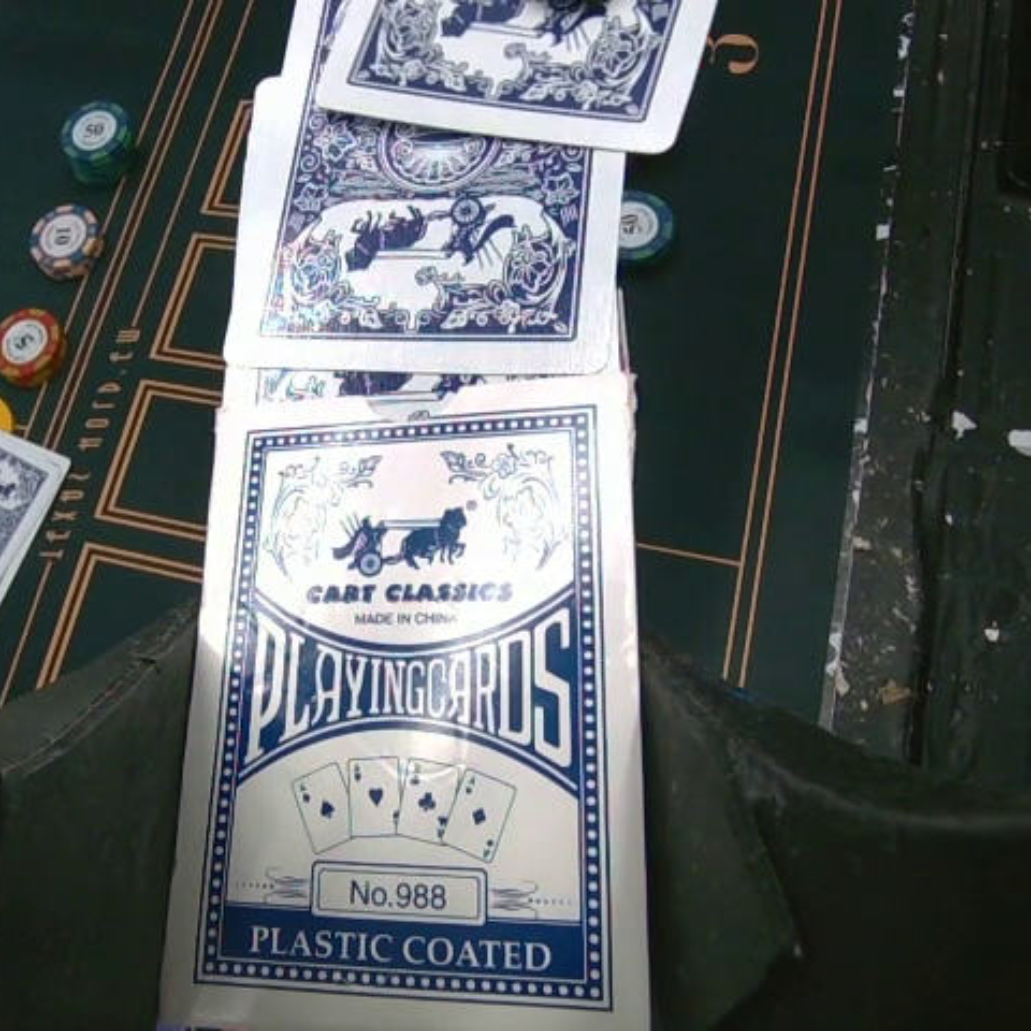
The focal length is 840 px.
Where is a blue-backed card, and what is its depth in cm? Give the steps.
Pixel: (411, 248)
Opposite edges: (252, 212), (614, 229)
Apparent size = sqrt((614 - 252)^2 + (229 - 212)^2) = 362 px
Real size ≈ 6.2 cm
Depth = focal length * real size / apparent size = 840 * 6.2 / 362 = 14.4 cm
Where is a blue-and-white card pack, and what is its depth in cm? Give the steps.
Pixel: (411, 815)
Opposite edges: (194, 702), (636, 702)
Apparent size = 636 - 194 = 442 px
Real size ≈ 5.5 cm
Depth = focal length * real size / apparent size = 840 * 5.5 / 442 = 10.5 cm
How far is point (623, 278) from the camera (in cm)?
42.4
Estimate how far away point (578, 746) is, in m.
0.084
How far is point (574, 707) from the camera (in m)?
0.095
